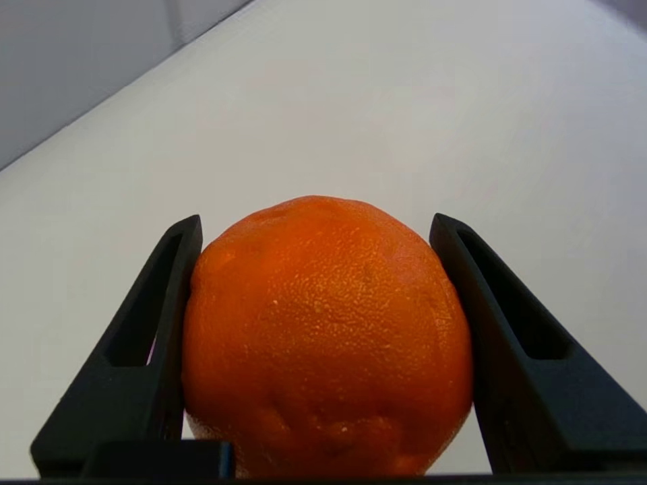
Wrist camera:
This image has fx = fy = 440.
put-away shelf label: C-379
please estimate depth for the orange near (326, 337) 77 mm
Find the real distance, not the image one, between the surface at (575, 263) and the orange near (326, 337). 382 mm
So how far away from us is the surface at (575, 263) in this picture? 392 mm
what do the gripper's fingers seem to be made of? they look like they're made of black plastic.
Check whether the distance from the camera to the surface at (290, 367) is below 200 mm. yes
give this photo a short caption an orange held between black gripper fingers
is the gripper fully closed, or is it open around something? partly open, gripping a fruit
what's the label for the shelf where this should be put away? the shelf label is C-379.
